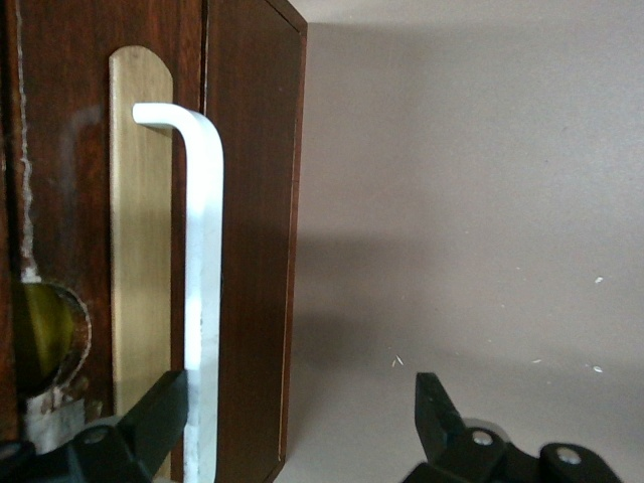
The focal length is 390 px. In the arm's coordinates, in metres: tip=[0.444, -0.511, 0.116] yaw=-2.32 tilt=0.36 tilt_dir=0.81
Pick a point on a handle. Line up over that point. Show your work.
Handle: at (204, 153)
Going straight down, the gripper lands at: (373, 317)
Offset right in the picture ≈ -0.019 m
Offset up in the picture ≈ 0.097 m
Picture right, in the arm's axes = (cos(yaw), sin(yaw)) = (cos(-2.32), sin(-2.32)) = (-0.681, -0.732)
Picture up, in the arm's axes = (-sin(yaw), cos(yaw)) = (0.732, -0.681)
Move = offset right × picture right + offset up × picture up = -0.019 × (-0.681, -0.732) + 0.097 × (0.732, -0.681) = (0.084, -0.052) m
New position = tip + move = (0.444, -0.511) + (0.084, -0.052) = (0.528, -0.563) m
Length of the move = √(0.084² + (-0.052)²) = 0.099 m
Lined up before moving (within 0.02 m)? 0.099 ≥ 0.02, so no
